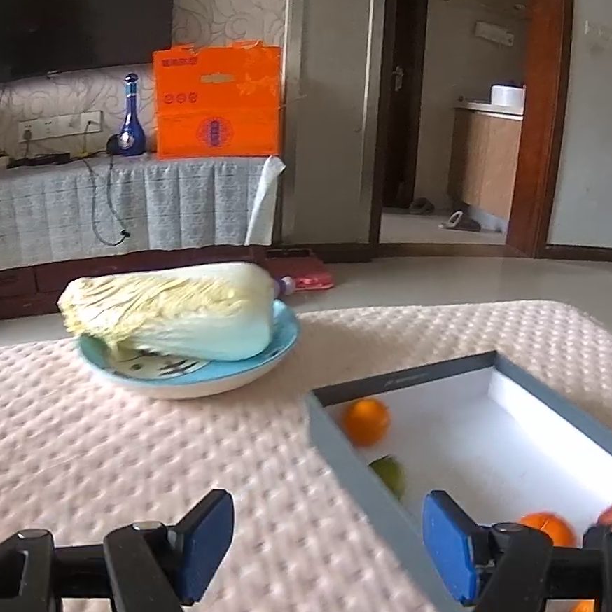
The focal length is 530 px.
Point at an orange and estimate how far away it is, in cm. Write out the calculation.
Position in the image: (367, 419)
Edge pixels: (351, 404), (381, 438)
Apparent size = sqrt((381 - 351)^2 + (438 - 404)^2) = 45 px
Actual size ≈ 3.2 cm
Distance from the camera = focal length * actual size / apparent size = 530 * 3.2 / 45 = 37.7 cm
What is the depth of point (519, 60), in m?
3.074
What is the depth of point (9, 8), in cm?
129.8
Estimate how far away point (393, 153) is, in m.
3.253
